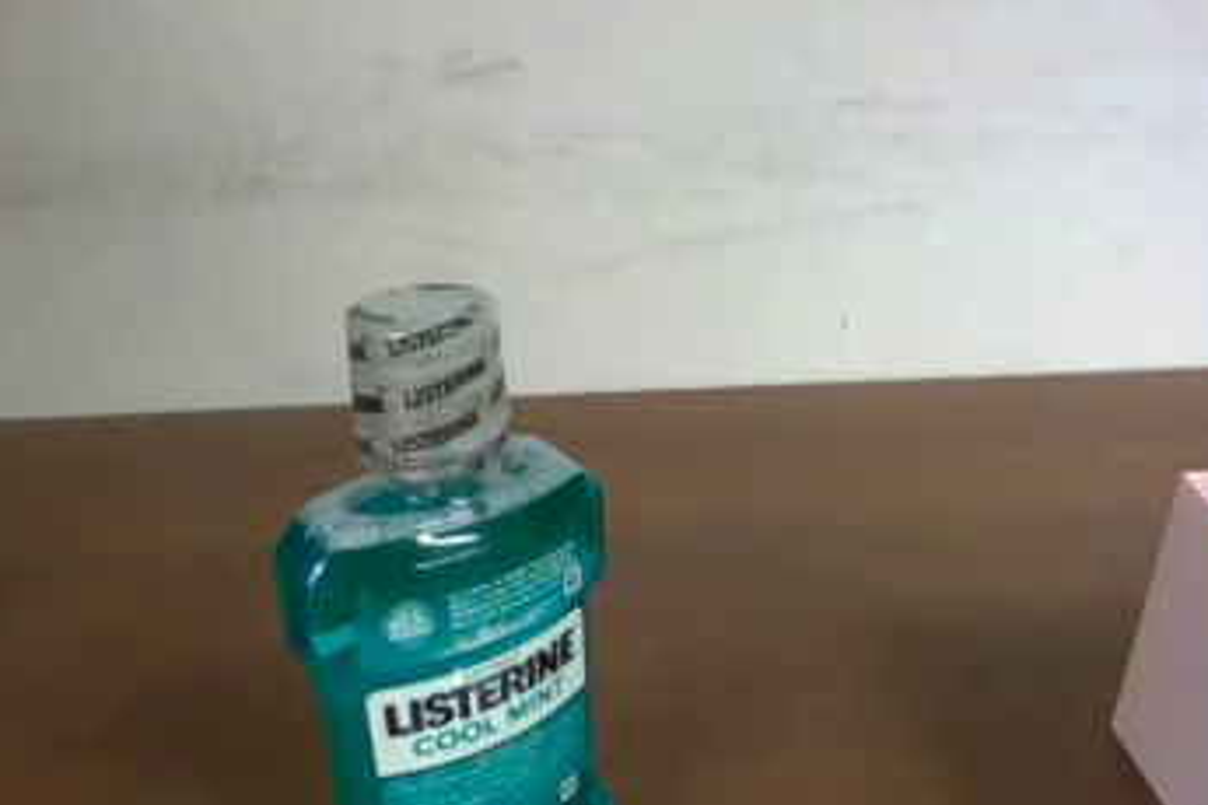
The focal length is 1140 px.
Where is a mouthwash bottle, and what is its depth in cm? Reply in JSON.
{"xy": [439, 561], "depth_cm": 23.8}
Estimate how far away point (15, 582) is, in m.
0.482
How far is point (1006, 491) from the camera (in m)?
0.506
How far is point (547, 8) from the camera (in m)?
0.527
